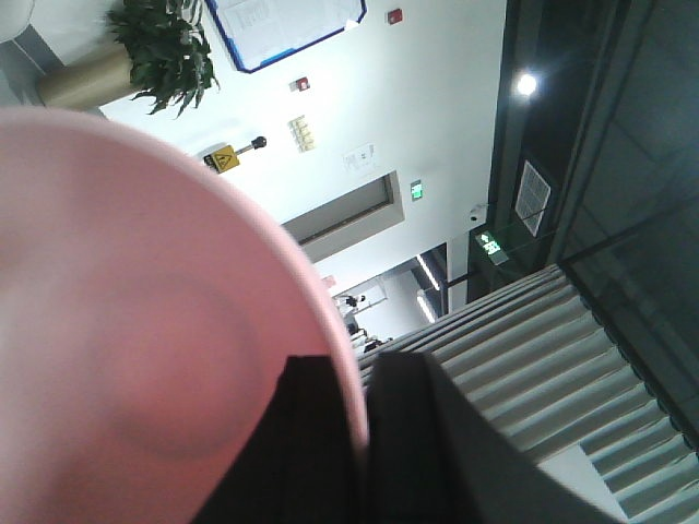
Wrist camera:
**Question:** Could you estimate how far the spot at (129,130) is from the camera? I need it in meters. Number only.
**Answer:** 0.104

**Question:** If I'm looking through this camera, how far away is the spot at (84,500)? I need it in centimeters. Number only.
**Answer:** 15.0

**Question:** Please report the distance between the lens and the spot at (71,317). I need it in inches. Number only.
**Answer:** 6.1

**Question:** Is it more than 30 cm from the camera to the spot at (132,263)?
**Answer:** no

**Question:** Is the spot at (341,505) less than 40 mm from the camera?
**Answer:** no

